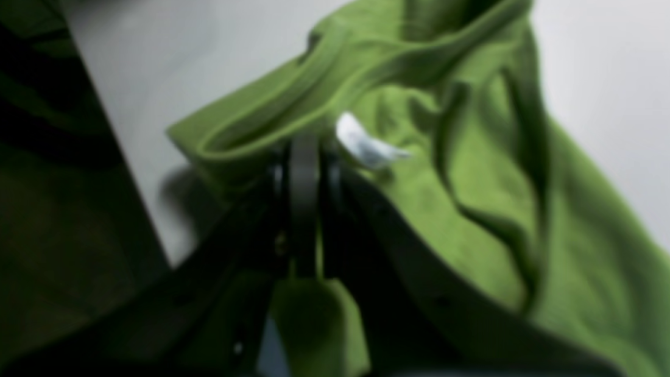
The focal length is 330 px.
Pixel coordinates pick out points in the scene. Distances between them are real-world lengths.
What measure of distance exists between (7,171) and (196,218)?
3.962 ft

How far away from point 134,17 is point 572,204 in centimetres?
25.4

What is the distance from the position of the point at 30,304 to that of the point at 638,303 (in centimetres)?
126.1

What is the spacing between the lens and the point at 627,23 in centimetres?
17.6

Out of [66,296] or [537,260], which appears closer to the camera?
[537,260]

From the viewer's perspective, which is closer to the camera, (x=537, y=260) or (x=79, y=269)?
(x=537, y=260)

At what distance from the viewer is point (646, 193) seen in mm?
160

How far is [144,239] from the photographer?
0.891 metres

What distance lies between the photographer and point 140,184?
0.572 ft

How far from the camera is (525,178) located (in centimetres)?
16.0

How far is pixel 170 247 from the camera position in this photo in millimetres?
167

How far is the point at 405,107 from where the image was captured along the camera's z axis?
0.154 metres

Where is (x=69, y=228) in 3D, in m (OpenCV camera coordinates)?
(-0.763, 0.114, 0.907)

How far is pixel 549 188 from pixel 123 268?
3.335ft

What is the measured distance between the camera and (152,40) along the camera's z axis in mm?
189

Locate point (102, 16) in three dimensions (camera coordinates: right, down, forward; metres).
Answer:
(-0.142, -0.105, 0.193)

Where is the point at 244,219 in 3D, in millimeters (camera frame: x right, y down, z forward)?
(-22, 8, 80)

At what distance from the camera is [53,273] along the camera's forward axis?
890 millimetres

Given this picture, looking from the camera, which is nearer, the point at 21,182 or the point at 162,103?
the point at 162,103

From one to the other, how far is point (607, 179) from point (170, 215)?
209mm

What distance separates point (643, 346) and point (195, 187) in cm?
21.3
